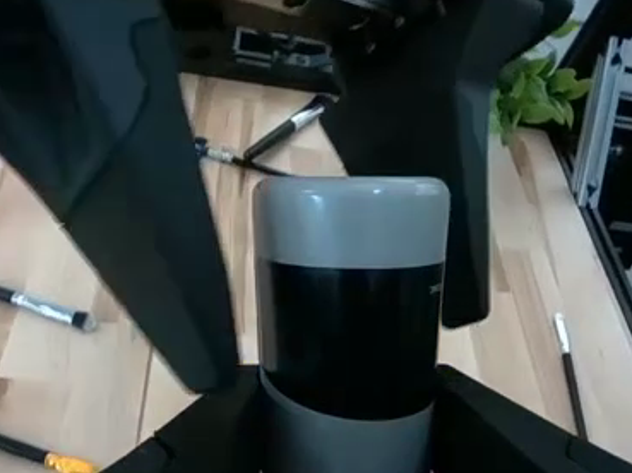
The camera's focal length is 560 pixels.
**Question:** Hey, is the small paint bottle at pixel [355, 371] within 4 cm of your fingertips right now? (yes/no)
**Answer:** Yes

